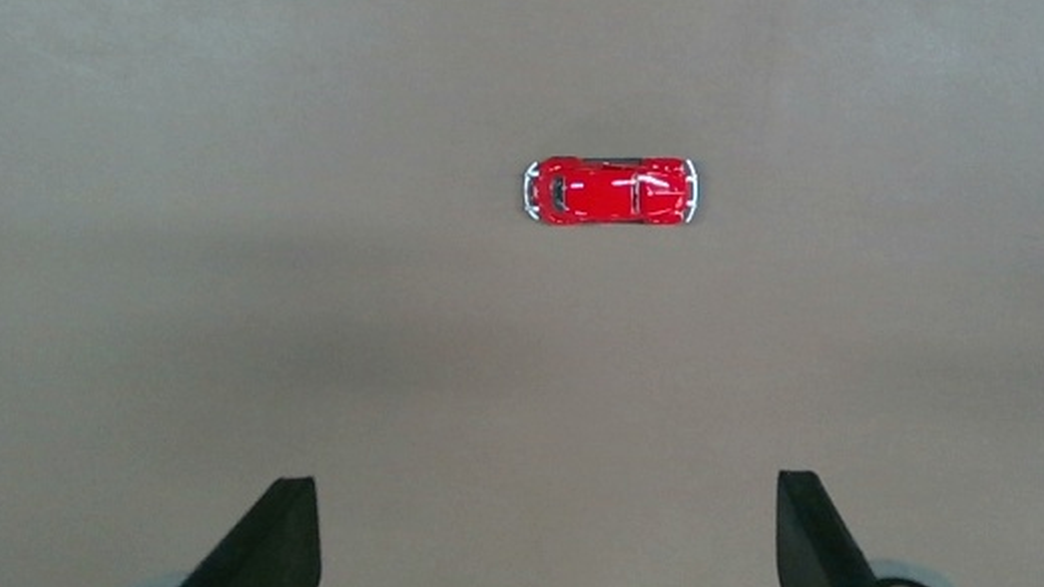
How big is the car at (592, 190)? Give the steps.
Real size ≈ 11.8 cm
Endpoints: (524, 190), (698, 190)
Apparent size = 698 − 524 = 174 px
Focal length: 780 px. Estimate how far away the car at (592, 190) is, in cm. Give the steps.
Distance from the camera = focal length × real size ÷ apparent size = 780 × 11.8 ÷ 174 = 52.9 cm
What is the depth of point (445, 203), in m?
0.537
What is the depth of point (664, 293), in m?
0.550
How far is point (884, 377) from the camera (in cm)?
55.4
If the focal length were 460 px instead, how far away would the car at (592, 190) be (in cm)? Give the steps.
Distance from the camera = focal length × real size ÷ apparent size = 460 × 11.8 ÷ 174 = 31.2 cm
